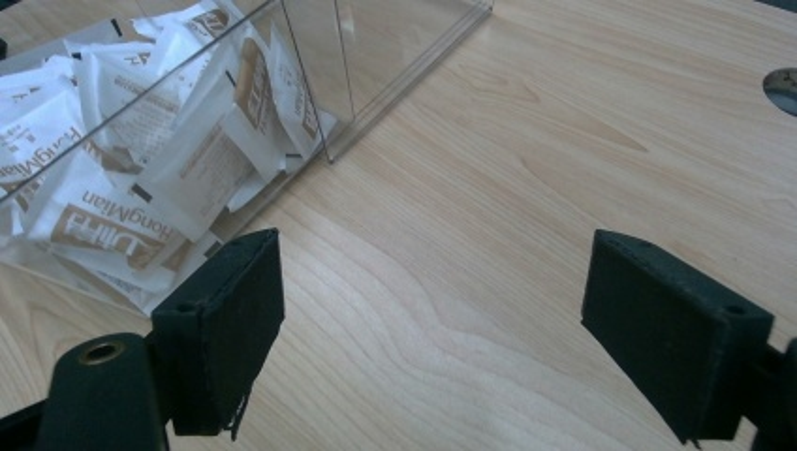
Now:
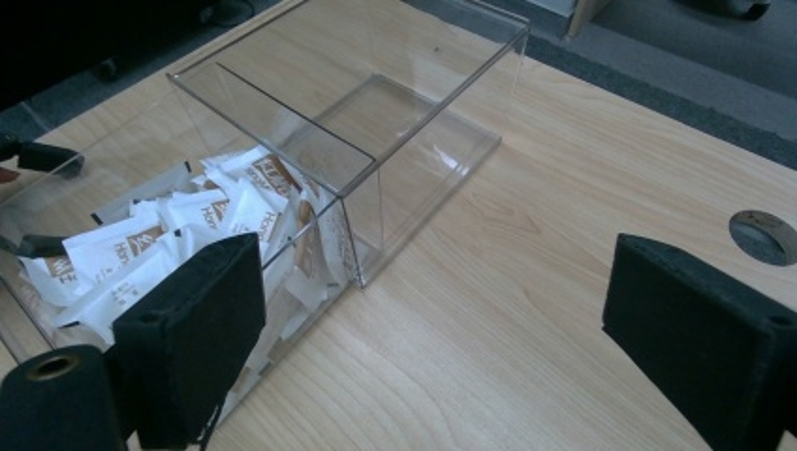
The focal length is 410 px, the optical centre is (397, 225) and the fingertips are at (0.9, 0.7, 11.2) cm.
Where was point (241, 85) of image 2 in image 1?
out of view
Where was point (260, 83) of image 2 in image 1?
out of view
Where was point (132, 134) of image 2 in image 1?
out of view
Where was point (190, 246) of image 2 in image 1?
[99, 85]
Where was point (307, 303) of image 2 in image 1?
[259, 168]
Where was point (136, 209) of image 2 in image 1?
[46, 64]
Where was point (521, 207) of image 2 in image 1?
[516, 77]
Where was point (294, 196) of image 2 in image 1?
[236, 34]
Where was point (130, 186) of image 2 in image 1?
[40, 42]
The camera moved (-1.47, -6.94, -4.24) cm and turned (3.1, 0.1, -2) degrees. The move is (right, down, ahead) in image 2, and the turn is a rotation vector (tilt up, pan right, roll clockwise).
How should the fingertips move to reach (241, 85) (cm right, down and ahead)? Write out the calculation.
Match in image 1: out of view, so can't triangulate
Estimated depth ~ 26.0 cm
Right of the camera = (x - centre x) * depth / focal length = (241 - 397) * 26.0 / 410 = -9.9 cm
Down from the camera = (y - centre y) * depth / focal length = (85 - 225) * 26.0 / 410 = -8.9 cm
From the fingertips = (right, down, depth) - fingertips = (-9.9, -8.9, 26.0) - (0.9, 0.7, 11.2) = (-10.8, -9.6, 14.8) cm
Between the fingers? no
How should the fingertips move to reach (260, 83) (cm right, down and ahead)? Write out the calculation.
Match in image 1: out of view, so can't triangulate
Estimated depth ~ 31.6 cm
Right of the camera ~ -10.7 cm
Down from the camera ~ -11.0 cm
From the fingertips = (right, down, depth) - fingertips = (-10.7, -11.0, 31.6) - (0.9, 0.7, 11.2) = (-11.6, -11.7, 20.4) cm
Between the fingers? no
